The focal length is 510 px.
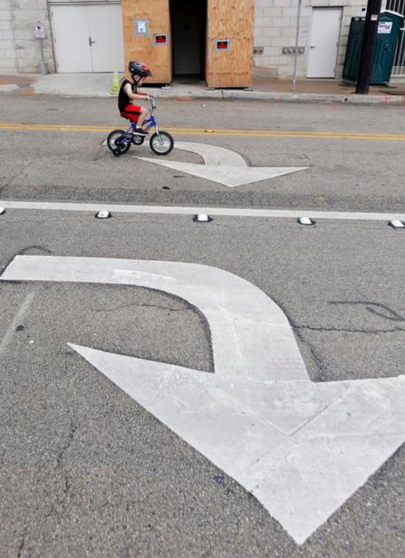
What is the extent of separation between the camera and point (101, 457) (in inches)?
105

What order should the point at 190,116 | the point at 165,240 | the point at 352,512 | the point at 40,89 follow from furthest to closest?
the point at 40,89
the point at 190,116
the point at 165,240
the point at 352,512

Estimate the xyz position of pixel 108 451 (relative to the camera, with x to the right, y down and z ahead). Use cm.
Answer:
(-50, 91, 271)

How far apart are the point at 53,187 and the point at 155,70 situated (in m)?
10.2

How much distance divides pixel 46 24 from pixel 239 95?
8.19 m

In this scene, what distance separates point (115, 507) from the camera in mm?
2398

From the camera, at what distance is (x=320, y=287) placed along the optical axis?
450cm

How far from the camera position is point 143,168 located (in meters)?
7.98

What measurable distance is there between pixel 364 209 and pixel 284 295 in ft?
9.23

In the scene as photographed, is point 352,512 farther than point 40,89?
No

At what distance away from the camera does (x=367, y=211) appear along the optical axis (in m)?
6.49

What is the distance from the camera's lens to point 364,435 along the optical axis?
2787 millimetres

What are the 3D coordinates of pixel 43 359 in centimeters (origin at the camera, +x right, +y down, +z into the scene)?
(-106, 54, 343)

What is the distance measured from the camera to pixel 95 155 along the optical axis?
8.58m

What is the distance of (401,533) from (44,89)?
16.5 metres

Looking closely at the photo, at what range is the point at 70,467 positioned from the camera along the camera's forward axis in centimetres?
261

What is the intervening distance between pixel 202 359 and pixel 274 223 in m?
2.97

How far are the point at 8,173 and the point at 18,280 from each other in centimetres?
363

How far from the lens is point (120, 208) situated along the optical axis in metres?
6.36

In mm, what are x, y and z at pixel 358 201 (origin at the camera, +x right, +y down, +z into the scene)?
(2067, -1024, 6799)

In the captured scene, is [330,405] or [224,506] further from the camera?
[330,405]

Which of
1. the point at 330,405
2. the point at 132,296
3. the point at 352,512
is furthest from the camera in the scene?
the point at 132,296

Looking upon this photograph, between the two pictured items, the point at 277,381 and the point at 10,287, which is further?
the point at 10,287
